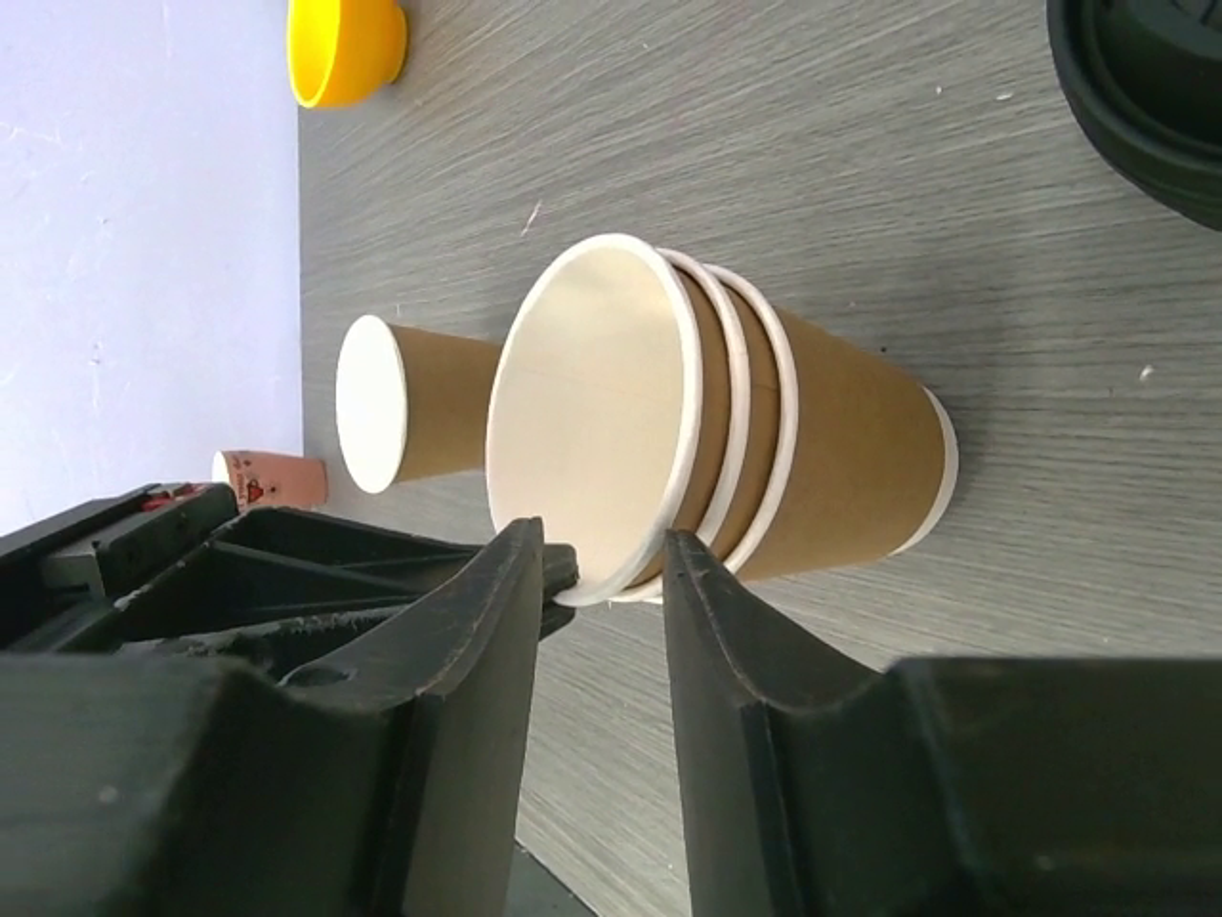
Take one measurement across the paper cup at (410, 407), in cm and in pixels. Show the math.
Real size ~ 7.3 cm
Endpoints: (399, 479), (423, 330)
Apparent size = sqrt((423 - 399)**2 + (479 - 330)**2) = 151 px
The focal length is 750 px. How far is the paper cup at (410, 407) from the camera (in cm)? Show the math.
Distance from the camera = focal length * real size / apparent size = 750 * 7.3 / 151 = 36.3 cm
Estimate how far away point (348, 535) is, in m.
0.182
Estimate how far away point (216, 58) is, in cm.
74.3
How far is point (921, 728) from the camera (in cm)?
3.4
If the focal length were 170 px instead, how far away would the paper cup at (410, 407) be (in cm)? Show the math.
Distance from the camera = focal length * real size / apparent size = 170 * 7.3 / 151 = 8.2 cm
